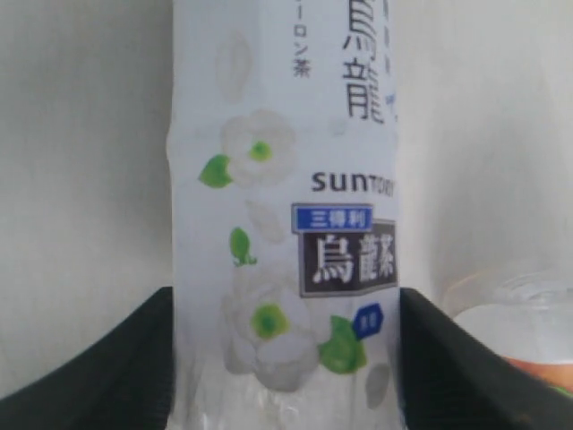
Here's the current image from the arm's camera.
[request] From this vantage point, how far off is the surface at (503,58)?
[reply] roughly 21.0 cm
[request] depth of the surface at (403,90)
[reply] roughly 18.8 cm
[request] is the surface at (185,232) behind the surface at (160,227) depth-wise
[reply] no
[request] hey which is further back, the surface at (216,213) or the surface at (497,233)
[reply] the surface at (497,233)
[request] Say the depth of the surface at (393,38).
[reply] roughly 18.8 cm
